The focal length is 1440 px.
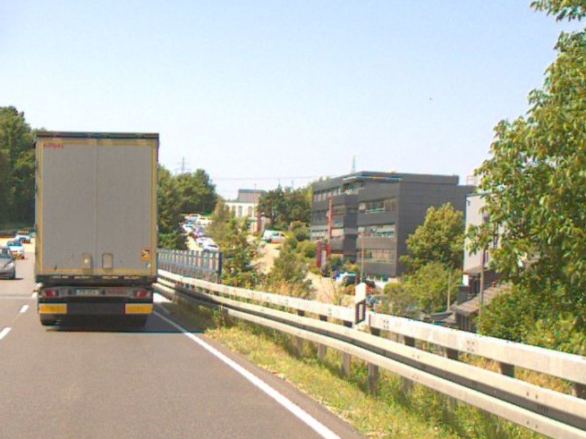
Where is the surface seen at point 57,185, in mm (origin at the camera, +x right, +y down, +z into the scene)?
(-4751, -652, 28974)

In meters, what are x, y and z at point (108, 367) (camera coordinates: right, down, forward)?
(-2.61, 2.01, 20.31)

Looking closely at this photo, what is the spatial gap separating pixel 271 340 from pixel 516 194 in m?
4.98

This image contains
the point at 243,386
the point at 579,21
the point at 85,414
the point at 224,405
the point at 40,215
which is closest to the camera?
the point at 85,414

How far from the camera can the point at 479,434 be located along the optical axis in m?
12.3

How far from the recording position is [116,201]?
29119 millimetres

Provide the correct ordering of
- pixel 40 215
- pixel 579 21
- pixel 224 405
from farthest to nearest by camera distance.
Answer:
pixel 40 215
pixel 579 21
pixel 224 405

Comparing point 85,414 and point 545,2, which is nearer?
point 85,414

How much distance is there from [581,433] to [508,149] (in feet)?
51.6

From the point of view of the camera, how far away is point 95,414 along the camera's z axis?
1433 centimetres

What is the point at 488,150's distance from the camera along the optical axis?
25175 millimetres

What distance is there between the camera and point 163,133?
29159mm

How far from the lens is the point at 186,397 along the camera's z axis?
53.4 ft

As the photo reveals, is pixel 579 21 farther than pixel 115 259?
No

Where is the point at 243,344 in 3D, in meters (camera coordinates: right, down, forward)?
(-0.85, 2.06, 24.91)

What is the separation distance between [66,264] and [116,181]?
1.89 meters

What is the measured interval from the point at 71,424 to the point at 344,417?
2836mm

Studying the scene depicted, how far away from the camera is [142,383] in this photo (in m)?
18.0

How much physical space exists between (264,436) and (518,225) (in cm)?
1169

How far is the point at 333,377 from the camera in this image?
19539 mm

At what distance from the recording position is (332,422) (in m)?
13.9

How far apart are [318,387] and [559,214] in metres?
6.60

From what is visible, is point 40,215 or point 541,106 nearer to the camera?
point 541,106
